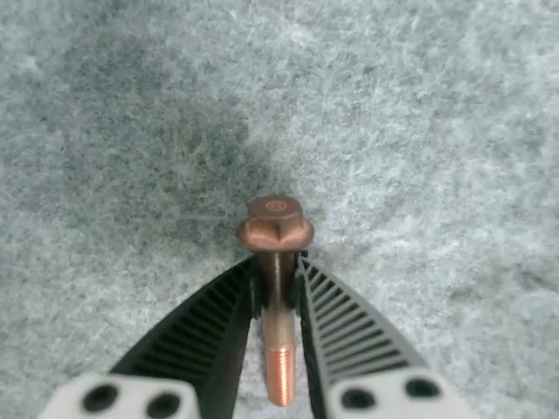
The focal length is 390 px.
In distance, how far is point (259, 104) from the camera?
127mm

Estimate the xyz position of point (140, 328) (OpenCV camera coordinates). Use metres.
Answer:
(-0.049, 0.042, 0.140)

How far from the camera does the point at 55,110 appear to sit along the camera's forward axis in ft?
0.438

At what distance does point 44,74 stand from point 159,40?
0.041 metres

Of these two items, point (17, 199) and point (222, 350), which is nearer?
point (222, 350)

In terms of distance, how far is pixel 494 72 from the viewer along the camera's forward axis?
0.120 meters

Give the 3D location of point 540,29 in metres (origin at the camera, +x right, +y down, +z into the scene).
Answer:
(0.078, -0.054, 0.117)

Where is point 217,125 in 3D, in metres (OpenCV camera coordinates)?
(-0.020, -0.028, 0.129)

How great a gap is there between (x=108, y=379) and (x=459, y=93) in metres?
0.120

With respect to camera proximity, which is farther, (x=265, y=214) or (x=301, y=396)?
(x=301, y=396)

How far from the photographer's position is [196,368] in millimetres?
82

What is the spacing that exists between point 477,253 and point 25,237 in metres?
0.154

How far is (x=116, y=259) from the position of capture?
0.138 meters

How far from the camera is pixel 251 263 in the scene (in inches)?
4.65

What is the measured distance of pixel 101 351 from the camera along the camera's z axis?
143mm

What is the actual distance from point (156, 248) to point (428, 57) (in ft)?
0.352

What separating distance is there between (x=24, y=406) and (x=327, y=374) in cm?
13.4

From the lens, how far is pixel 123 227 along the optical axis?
13.6cm

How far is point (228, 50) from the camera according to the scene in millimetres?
126

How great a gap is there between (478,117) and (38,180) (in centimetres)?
14.6
